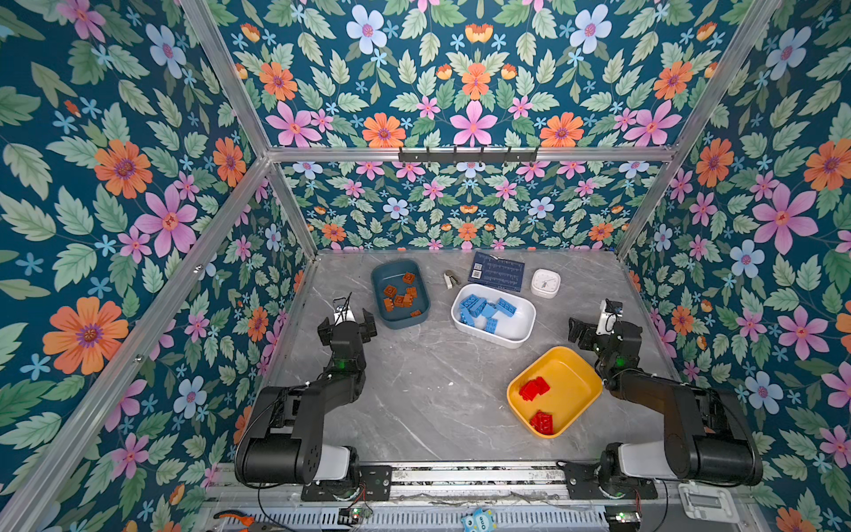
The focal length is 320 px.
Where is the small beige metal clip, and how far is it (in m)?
(449, 276), 1.122 m
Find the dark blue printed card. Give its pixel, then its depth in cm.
(489, 269), 115.1 cm
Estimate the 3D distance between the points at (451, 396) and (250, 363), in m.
0.576
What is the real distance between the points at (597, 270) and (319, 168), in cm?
99.6
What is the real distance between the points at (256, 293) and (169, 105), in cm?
48.5
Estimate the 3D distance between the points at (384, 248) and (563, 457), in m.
0.890
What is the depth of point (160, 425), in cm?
63.7
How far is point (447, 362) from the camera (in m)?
0.950
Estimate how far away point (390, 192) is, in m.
1.069
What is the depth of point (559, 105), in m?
0.853
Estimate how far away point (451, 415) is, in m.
0.854
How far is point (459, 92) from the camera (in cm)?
82.8
